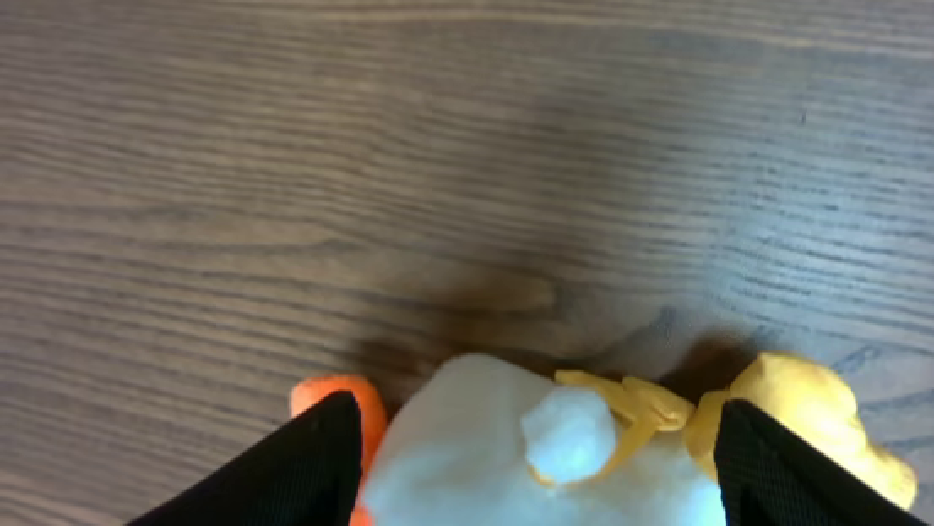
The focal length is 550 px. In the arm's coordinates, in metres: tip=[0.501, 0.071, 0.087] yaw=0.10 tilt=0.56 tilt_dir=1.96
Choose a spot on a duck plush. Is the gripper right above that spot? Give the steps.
Duck plush: pixel (543, 464)
Spot straight below the gripper: (587, 344)
Error right in the image: about -0.004 m
Error up in the image: about -0.019 m
Image right, in the arm's axes = (cos(yaw), sin(yaw)) = (cos(0.10), sin(0.10)) = (0.995, 0.100)
Image up, in the arm's axes = (-sin(yaw), cos(yaw)) = (-0.100, 0.995)
Move = error right * image right + error up * image up = -0.004 * (0.995, 0.100) + (-0.019) * (-0.100, 0.995) = (-0.002, -0.019) m
Target = tip + move = (0.501, 0.071) + (-0.002, -0.019) = (0.499, 0.052) m
Length of the move = sqrt((-0.002)^2 + (-0.019)^2) = 0.019 m
Lined up (within 0.02 m)? 0.019 < 0.02, so yes
